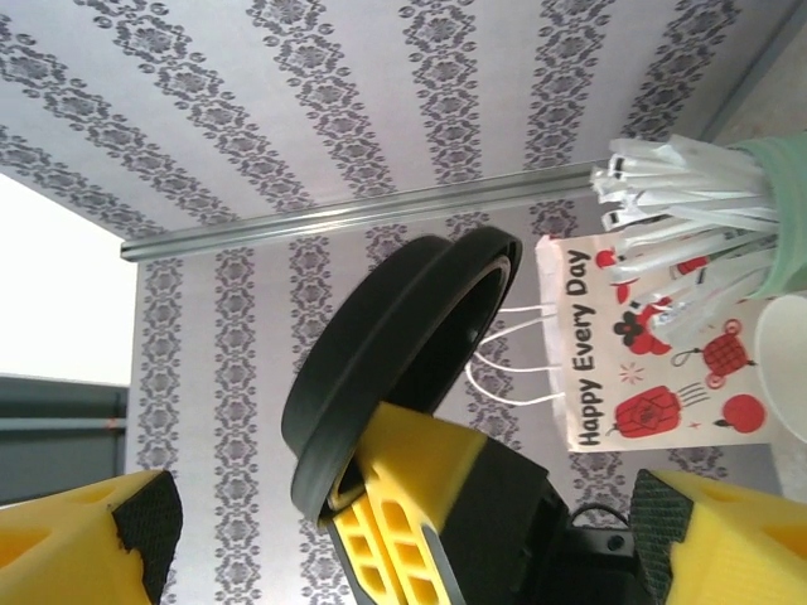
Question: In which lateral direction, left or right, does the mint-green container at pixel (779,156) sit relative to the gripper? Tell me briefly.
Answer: Confirmed: right.

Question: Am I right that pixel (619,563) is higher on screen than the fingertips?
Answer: No.

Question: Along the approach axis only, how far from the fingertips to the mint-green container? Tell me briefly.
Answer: Close to 9.2 inches.

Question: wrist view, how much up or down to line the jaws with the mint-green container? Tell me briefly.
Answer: Move 1.0 inches up.

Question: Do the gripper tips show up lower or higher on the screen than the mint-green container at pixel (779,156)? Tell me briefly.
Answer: The gripper tips are lower in the photo.

